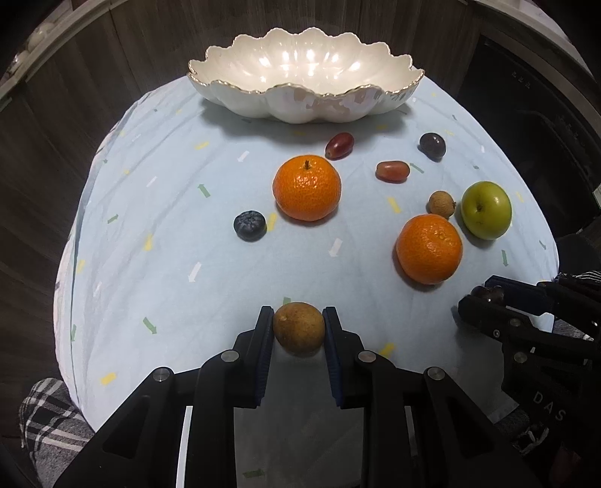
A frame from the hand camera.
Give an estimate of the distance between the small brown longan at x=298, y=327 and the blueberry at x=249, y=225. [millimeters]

80 mm

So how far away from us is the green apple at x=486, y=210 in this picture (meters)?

0.128 m

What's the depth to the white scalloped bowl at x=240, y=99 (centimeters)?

16.2 cm

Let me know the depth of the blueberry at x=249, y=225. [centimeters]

15.1 cm

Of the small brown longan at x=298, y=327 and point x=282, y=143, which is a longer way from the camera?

point x=282, y=143

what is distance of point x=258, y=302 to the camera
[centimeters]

13.8 cm

